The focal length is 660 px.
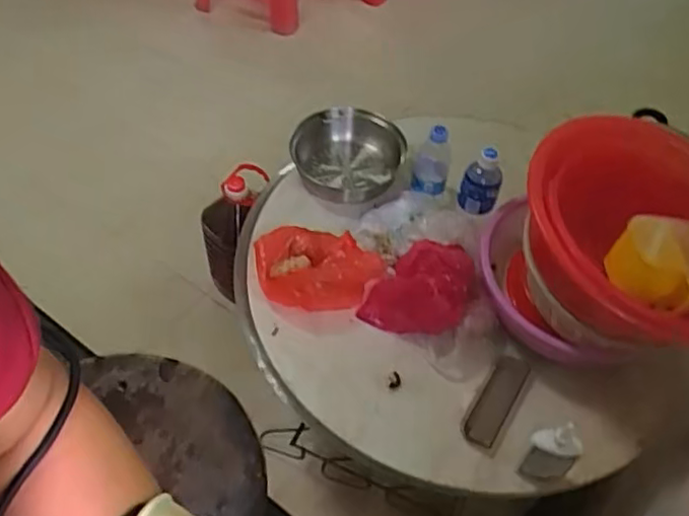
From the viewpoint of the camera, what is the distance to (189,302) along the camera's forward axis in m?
1.67

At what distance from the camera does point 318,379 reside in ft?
3.32

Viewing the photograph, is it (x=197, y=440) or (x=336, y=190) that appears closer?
(x=197, y=440)

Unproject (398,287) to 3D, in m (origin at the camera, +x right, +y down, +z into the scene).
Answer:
(0.085, 0.046, 1.042)

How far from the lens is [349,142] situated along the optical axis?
1322mm

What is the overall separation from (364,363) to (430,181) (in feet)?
1.18

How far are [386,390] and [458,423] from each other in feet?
0.38

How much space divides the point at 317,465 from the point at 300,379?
0.45 m

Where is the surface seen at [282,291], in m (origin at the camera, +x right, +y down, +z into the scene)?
(-0.099, 0.053, 1.059)

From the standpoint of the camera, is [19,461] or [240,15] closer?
[19,461]

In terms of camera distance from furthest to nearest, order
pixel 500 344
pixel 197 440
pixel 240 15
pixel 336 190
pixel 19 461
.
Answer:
pixel 240 15 → pixel 336 190 → pixel 500 344 → pixel 197 440 → pixel 19 461

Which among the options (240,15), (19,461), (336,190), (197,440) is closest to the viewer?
(19,461)

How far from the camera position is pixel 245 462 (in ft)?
2.85

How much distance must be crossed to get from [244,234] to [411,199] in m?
0.39

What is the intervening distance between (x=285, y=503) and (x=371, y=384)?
0.52 metres

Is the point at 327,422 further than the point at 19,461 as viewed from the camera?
Yes

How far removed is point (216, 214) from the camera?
1393mm

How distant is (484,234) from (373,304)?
0.23 metres

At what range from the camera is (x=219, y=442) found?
89.5cm

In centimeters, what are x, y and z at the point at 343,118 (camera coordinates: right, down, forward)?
(-0.2, -27.6, 129.5)

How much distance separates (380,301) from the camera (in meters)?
1.06

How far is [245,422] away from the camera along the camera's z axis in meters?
0.89

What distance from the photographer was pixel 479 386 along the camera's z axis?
0.99 metres
